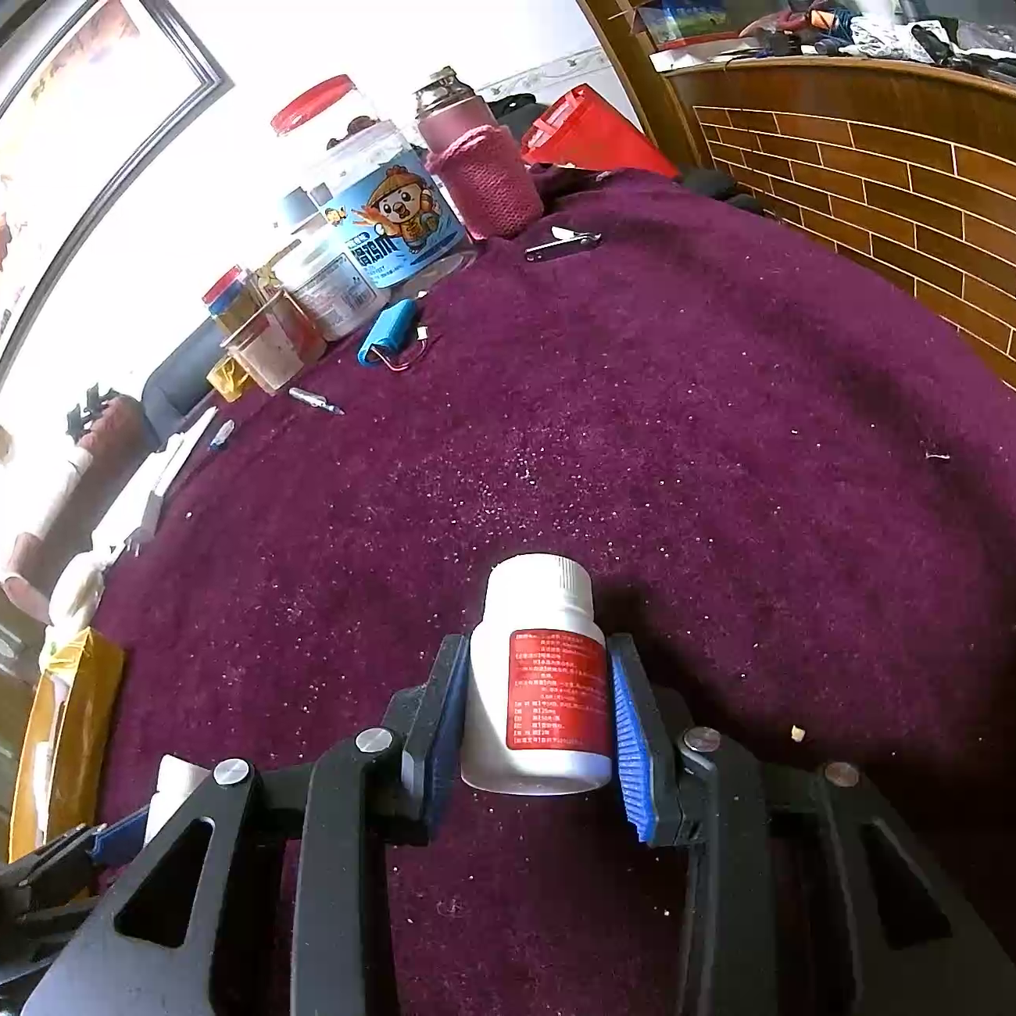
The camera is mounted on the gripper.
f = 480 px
In camera-relative terms, what left/right, up/down and forward/back movement carries the red label at (559, 696) to the position of the white plastic bottle at (538, 731)? In centimeters, please. -> 0.5 cm to the left, 0.6 cm down and 0.5 cm back.
Is the white plastic bottle at (538, 731) thinner than 2 cm in width? Reply YES or NO. -> NO.
